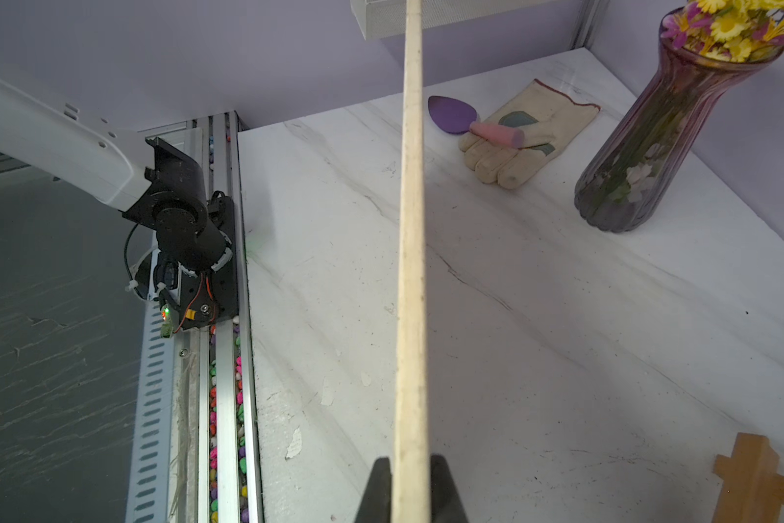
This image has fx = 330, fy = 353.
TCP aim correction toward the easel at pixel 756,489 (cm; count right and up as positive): (+28.8, -17.2)
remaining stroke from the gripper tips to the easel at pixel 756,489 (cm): 11.4
